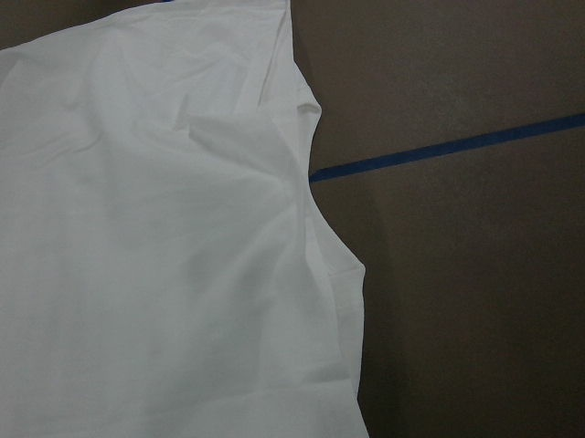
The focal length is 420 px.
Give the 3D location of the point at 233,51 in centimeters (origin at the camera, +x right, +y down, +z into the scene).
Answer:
(-5.8, -16.0, 40.6)

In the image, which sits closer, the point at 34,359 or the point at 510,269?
the point at 510,269

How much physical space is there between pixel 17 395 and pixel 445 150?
0.36 meters

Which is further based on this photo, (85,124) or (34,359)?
(85,124)

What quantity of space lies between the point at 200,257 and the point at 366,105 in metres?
0.18

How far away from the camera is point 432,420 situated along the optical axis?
239 millimetres

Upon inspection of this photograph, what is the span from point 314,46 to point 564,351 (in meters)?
0.30

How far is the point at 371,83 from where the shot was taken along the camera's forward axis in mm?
350

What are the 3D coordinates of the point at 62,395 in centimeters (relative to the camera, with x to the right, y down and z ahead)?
(-16.1, 12.5, 29.4)

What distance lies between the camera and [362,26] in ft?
1.25

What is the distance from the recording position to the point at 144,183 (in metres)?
0.36

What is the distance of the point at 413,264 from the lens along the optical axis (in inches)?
10.98

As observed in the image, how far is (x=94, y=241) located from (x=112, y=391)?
12.3 centimetres

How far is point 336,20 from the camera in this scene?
1.283 ft

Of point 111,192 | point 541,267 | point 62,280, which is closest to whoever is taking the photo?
point 541,267

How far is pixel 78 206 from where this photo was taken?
0.37m

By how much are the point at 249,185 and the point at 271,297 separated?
3.63 inches

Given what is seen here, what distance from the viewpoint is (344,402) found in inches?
9.80

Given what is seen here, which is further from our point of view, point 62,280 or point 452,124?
point 62,280

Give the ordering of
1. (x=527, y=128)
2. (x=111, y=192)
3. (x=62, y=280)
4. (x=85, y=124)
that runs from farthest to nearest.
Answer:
(x=85, y=124), (x=111, y=192), (x=62, y=280), (x=527, y=128)

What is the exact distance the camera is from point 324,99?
35.6 centimetres

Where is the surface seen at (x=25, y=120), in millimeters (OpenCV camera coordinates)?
(-280, -101, 440)

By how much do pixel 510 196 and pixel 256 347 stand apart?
19.6 centimetres
